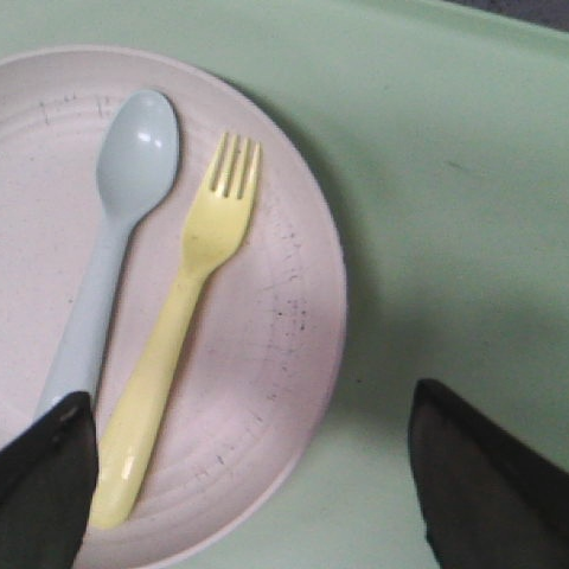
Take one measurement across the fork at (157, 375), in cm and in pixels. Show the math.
True size ~ 15.7 cm
Edges: (99, 526), (248, 140)
Size in pixels = sqrt((248 - 99)**2 + (526 - 140)**2) = 414 px
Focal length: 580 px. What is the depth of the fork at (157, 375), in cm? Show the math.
Distance from the camera = focal length * true size / size in pixels = 580 * 15.7 / 414 = 22.0 cm
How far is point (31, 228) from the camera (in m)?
0.242
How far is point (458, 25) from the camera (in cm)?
24.9
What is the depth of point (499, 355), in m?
0.236
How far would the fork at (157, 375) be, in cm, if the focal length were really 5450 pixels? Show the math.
Distance from the camera = focal length * true size / size in pixels = 5450 * 15.7 / 414 = 206.7 cm
